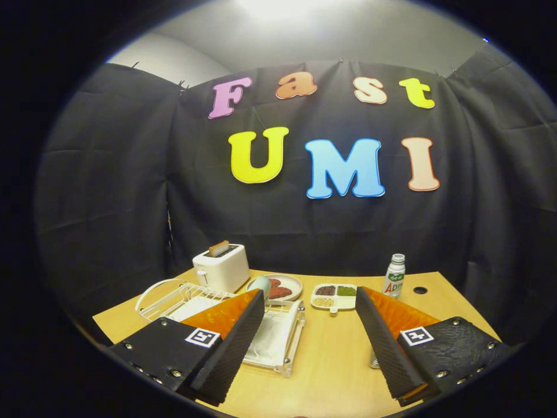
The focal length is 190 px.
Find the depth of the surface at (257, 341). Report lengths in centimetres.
33.7 centimetres

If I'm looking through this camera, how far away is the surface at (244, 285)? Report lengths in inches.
26.4 inches

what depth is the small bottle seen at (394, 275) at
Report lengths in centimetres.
38.3 centimetres

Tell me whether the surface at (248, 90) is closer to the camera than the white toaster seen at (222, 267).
nope

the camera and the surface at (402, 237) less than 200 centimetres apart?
yep

